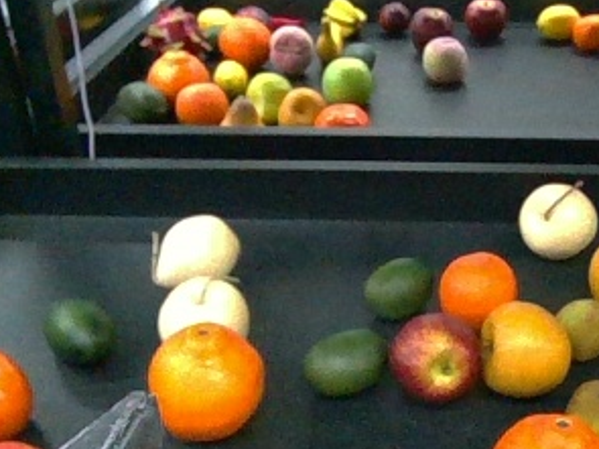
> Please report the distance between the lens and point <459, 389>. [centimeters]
Approximately 68.2 cm.
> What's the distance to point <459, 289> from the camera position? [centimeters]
Approximately 76.5 cm.
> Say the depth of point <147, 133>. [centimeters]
Approximately 111.5 cm.
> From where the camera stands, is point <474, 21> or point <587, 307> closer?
Point <587, 307>.
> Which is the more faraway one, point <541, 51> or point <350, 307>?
Point <541, 51>.
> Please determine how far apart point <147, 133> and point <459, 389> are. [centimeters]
Approximately 60.7 cm.
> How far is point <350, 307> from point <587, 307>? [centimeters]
Approximately 24.1 cm.
